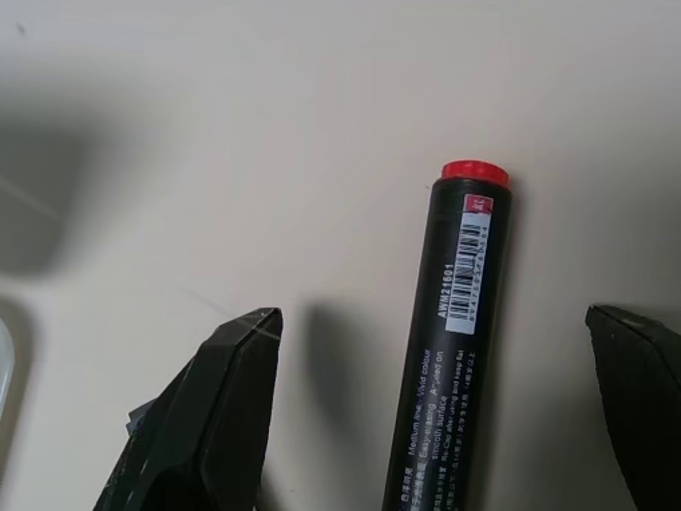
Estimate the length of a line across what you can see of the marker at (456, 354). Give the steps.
Actual span ≈ 1.8 cm
Edges: (407, 347), (489, 360)
Apparent span = √((489 − 407)² + (360 − 347)²) = 83 px
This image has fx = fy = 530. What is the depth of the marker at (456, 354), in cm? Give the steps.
Depth = focal length × actual span / apparent span = 530 × 1.8 / 83 = 11.5 cm
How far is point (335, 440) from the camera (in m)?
0.126
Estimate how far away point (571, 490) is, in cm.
11.6
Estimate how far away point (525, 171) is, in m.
0.126
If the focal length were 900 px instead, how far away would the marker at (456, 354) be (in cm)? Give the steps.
Depth = focal length × actual span / apparent span = 900 × 1.8 / 83 = 19.5 cm
